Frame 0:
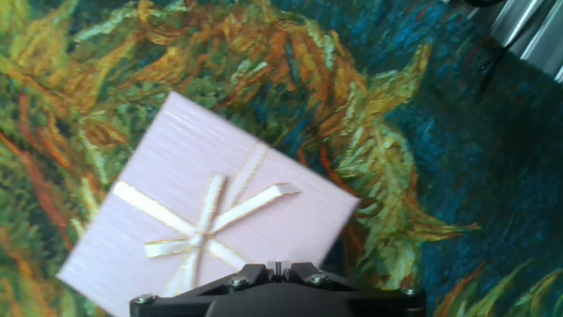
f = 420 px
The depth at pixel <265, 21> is 36.7cm.
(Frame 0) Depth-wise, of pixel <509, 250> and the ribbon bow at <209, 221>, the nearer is the ribbon bow at <209, 221>.
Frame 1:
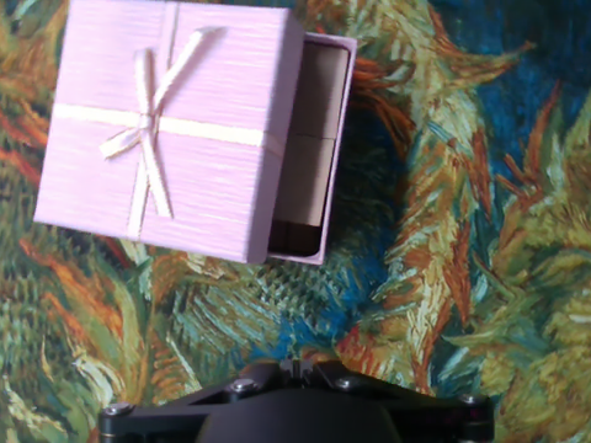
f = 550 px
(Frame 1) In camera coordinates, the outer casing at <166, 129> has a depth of 34.2cm.
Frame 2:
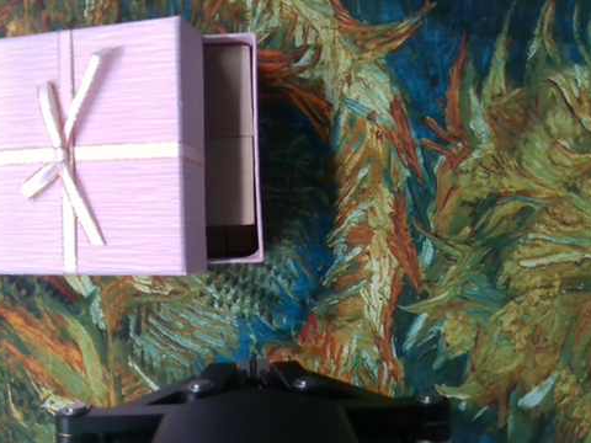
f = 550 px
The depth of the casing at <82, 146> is 33.2cm.
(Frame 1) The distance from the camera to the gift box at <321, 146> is 36.1cm.
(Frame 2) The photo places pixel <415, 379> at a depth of 43.6cm.
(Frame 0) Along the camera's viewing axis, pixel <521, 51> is 38.7cm out.
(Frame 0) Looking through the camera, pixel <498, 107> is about 38.7cm away.
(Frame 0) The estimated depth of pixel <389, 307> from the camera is 11.7cm.
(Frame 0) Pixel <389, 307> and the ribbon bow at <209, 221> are 18.6cm apart.
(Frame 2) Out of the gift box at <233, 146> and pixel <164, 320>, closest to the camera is the gift box at <233, 146>.
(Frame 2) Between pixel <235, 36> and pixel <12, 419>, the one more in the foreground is pixel <235, 36>.
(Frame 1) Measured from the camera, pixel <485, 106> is 42.5cm away.
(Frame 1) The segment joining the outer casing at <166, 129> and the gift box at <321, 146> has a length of 9.8cm.
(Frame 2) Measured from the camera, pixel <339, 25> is 42.7cm away.
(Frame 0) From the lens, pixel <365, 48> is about 37.5cm away.
